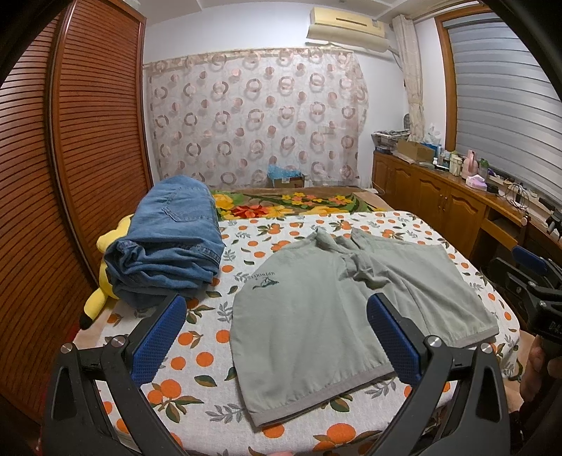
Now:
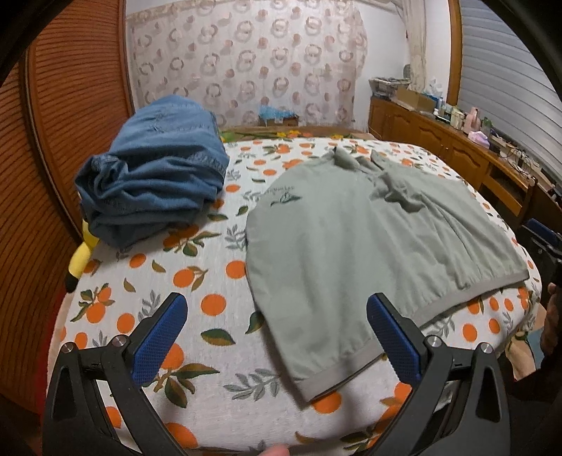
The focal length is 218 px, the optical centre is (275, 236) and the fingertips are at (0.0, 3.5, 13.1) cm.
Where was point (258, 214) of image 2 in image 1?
[242, 296]
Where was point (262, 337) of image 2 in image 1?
[235, 384]
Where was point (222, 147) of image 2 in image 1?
[219, 235]
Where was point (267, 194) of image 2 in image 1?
[252, 278]
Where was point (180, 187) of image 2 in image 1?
[184, 272]
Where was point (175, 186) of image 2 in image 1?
[181, 271]
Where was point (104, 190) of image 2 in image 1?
[127, 267]
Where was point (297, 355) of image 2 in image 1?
[255, 397]
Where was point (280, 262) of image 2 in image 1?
[255, 333]
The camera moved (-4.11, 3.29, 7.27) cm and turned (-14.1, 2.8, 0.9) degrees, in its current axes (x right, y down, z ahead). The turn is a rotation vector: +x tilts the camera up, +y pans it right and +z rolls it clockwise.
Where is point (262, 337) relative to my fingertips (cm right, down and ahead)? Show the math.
Match in image 1: (235, 384)
Lens distortion: too large to triangulate
Estimated depth ≈ 14.9 cm
Right of the camera ≈ -0.9 cm
Down from the camera ≈ 7.5 cm
Offset = (right, down, depth) - fingertips = (-0.9, 7.5, 14.9) - (0.0, 3.5, 13.1) = (-0.9, 4.0, 1.8) cm
If I closed now, would that point be between the fingertips? no
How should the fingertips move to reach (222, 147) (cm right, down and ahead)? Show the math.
Match in image 1: (219, 235)
Lens distortion: too large to triangulate
Estimated depth ≈ 26.2 cm
Right of the camera ≈ -7.0 cm
Down from the camera ≈ -11.8 cm
Offset = (right, down, depth) - fingertips = (-7.0, -11.8, 26.2) - (0.0, 3.5, 13.1) = (-7.0, -15.3, 13.1) cm
If I closed now, would that point be between the fingertips? no
